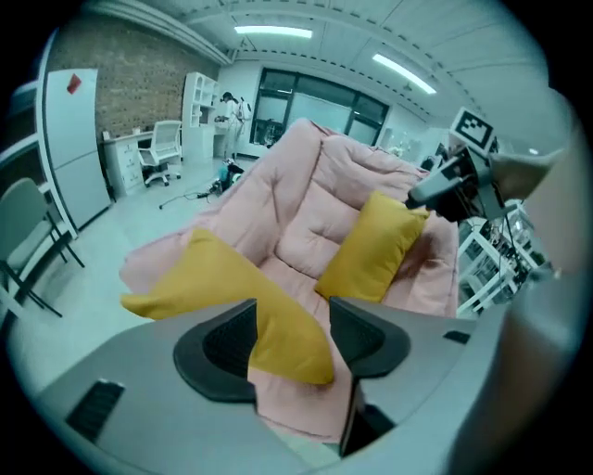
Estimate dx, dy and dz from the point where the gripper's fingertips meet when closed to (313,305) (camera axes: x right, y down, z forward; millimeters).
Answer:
(52, 165, 276)

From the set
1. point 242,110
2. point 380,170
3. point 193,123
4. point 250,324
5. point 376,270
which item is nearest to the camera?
point 250,324

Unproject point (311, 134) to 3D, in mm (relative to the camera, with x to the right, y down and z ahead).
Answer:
(64, -341, 429)

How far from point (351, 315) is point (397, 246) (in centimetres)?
33.0

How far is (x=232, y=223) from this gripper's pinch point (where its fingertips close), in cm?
25.6

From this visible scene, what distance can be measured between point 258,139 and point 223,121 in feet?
3.33

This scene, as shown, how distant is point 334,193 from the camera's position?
46.1 cm

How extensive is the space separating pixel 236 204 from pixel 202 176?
7.084 ft

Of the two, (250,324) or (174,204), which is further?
(174,204)

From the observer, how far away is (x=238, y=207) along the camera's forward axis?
1.071 ft

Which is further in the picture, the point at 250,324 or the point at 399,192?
the point at 399,192

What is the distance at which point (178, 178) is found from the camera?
1.67 meters

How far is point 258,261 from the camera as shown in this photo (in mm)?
384

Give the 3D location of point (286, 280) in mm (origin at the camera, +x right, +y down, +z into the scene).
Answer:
(-20, 145, 405)

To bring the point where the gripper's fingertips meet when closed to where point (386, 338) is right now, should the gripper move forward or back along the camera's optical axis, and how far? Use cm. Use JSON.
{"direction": "back", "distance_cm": 7.1}

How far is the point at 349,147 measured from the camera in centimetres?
40.8

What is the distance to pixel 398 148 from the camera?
8.559ft

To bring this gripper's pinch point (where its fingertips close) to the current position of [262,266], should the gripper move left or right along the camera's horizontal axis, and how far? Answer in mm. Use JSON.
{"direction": "left", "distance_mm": 98}

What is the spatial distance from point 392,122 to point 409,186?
4130mm

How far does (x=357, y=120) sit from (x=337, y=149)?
3897 mm

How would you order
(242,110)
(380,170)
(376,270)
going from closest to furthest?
1. (376,270)
2. (380,170)
3. (242,110)

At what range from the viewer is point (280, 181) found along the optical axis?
0.41 metres

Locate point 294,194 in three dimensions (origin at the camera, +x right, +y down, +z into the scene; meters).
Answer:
(0.002, -0.125, 0.448)

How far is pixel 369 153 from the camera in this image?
0.39 m

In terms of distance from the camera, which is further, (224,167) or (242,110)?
(242,110)

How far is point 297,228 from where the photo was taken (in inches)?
18.43

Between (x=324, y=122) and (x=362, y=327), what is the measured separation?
13.587 ft
